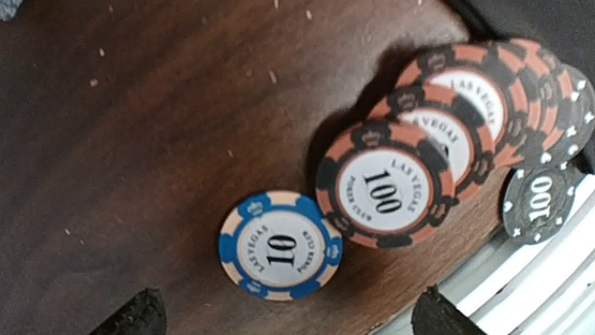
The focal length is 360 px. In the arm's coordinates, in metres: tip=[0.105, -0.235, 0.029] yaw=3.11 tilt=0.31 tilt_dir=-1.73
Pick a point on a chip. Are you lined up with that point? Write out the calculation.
Chip: at (279, 247)
Where the gripper would land: (287, 280)
Gap right in the picture ≈ -0.002 m
Gap up in the picture ≈ 0.012 m
Picture right, in the arm's axes = (cos(yaw), sin(yaw)) = (cos(3.11), sin(3.11)) = (-1.000, 0.032)
Picture up, in the arm's axes = (-sin(yaw), cos(yaw)) = (-0.032, -1.000)
Move = gap right · picture right + gap up · picture up = -0.002 · (-1.000, 0.032) + 0.012 · (-0.032, -1.000) = (0.002, -0.012) m
New position = tip + move = (0.105, -0.235) + (0.002, -0.012) = (0.107, -0.247) m
Length of the move = √(0.002² + (-0.012)²) = 0.012 m
Lined up (within 0.02 m)? 0.012 < 0.02, so yes
